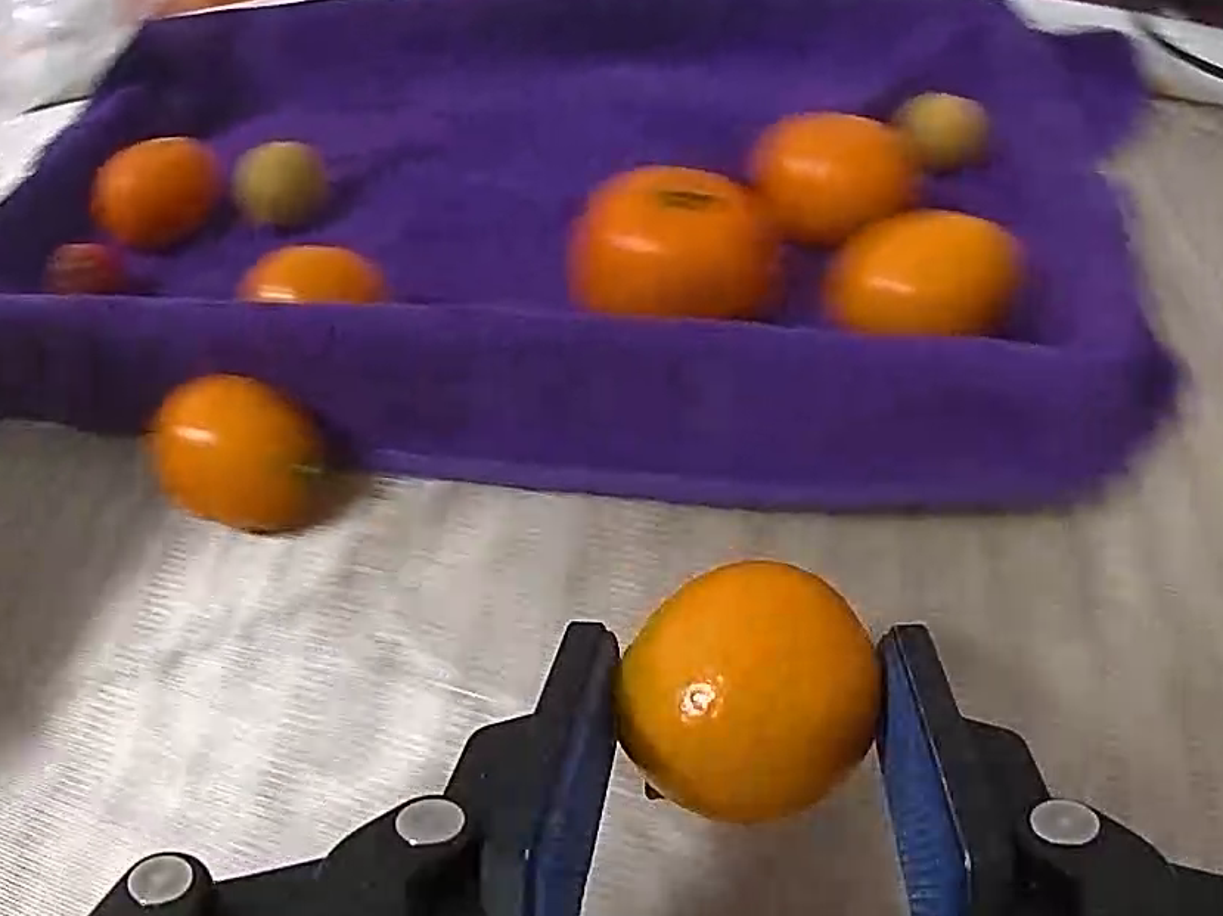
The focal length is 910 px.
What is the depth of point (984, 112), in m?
0.256
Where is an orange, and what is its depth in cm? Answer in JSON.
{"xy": [748, 691], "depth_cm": 10.1}
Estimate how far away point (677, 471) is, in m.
0.176
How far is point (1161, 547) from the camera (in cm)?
17.0
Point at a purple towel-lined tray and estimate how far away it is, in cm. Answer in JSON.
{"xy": [471, 111], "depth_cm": 29.8}
